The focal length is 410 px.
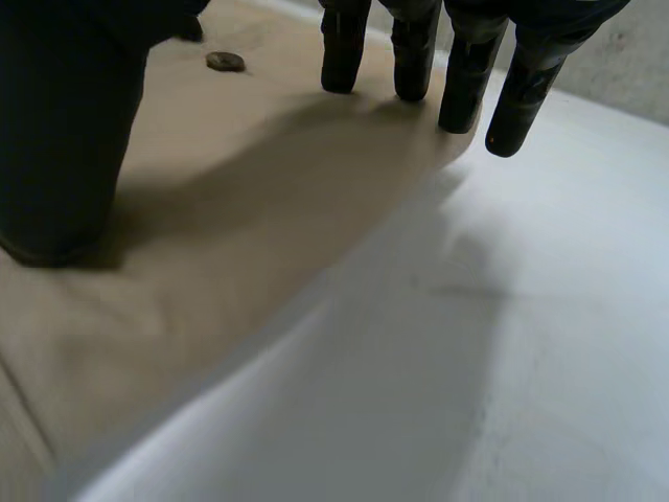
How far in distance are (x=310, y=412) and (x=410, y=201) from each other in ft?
0.421

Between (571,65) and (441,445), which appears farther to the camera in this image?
(571,65)

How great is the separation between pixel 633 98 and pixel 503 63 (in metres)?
0.167

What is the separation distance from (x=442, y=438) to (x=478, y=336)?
4.5cm

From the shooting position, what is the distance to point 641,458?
117 mm

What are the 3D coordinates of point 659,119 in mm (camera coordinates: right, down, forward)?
(404, -158, 503)

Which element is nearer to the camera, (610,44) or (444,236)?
(444,236)

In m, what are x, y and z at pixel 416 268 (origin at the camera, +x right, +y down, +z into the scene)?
(0.035, 0.008, 0.170)

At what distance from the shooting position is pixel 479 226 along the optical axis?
206mm

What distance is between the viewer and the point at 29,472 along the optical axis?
0.287 ft

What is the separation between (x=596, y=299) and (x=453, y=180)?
0.101 m

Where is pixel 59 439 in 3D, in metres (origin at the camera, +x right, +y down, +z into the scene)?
(-0.059, 0.042, 0.088)

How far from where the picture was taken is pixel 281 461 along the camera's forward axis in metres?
0.099

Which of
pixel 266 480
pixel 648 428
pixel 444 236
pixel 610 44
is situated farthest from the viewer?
pixel 610 44

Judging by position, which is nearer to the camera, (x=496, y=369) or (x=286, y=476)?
(x=286, y=476)

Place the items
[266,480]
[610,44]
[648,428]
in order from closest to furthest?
[266,480] → [648,428] → [610,44]

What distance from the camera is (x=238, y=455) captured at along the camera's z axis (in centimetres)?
9.8

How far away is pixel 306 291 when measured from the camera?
13.4cm

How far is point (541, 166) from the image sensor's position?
11.33 inches

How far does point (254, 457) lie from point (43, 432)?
4.6 centimetres

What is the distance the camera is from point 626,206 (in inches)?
10.31

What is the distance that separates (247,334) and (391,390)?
0.045 metres

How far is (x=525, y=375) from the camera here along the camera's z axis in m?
0.134
